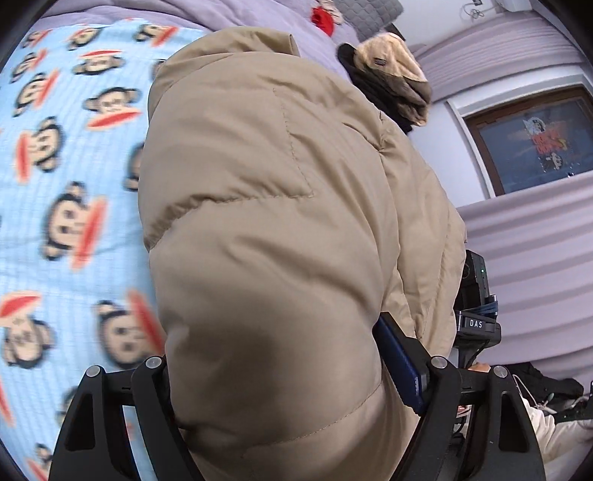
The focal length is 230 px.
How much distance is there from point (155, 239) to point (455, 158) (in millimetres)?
1556

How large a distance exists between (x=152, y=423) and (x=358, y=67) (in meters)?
0.94

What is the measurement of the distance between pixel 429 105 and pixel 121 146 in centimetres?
96.4

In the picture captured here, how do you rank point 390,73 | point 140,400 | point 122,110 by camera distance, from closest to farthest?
point 140,400 → point 122,110 → point 390,73

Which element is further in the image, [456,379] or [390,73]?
[390,73]

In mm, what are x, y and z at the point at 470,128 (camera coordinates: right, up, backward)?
(1195, 796, -1125)

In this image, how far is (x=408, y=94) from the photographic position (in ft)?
2.09

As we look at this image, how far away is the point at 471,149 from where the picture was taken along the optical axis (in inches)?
41.10

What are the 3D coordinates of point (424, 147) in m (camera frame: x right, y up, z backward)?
(0.833, 0.619, -1.259)

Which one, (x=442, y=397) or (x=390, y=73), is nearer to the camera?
(x=442, y=397)

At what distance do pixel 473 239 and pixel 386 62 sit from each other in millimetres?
908

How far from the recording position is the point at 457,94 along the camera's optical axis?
1.08 meters

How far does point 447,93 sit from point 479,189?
708 mm

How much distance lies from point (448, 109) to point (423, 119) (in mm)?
794

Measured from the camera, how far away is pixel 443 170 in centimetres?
116.5

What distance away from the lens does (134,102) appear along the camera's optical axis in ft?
0.62

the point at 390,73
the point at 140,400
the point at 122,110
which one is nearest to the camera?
the point at 140,400

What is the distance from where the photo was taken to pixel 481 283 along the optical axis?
0.18 metres

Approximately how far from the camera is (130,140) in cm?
18.4

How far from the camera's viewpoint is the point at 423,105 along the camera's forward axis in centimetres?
67.4

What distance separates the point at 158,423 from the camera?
0.128 feet

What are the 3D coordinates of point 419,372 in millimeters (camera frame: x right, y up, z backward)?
(43, -45, -62)

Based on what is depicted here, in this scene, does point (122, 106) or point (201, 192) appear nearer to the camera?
point (201, 192)
